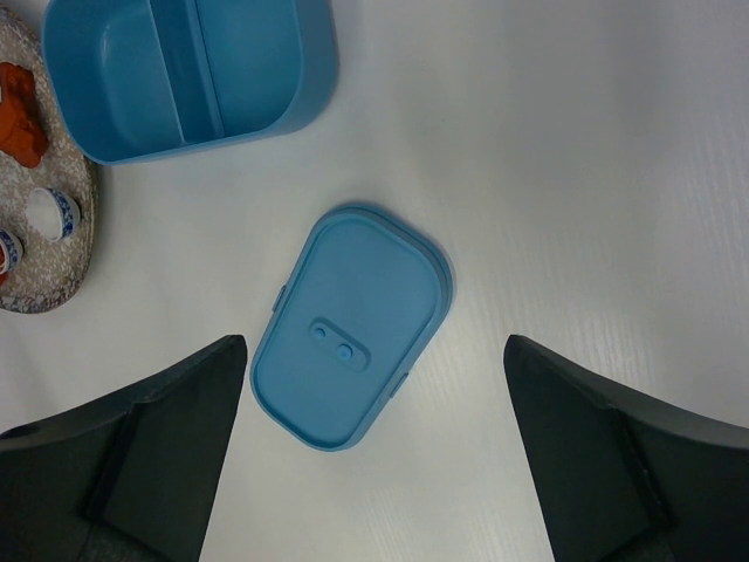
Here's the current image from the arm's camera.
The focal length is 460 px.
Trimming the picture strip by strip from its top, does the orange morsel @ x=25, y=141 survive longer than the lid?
No
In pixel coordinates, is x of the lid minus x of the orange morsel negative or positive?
Positive
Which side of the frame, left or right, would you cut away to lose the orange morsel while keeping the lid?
Left
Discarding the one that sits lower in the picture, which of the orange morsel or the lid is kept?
The orange morsel
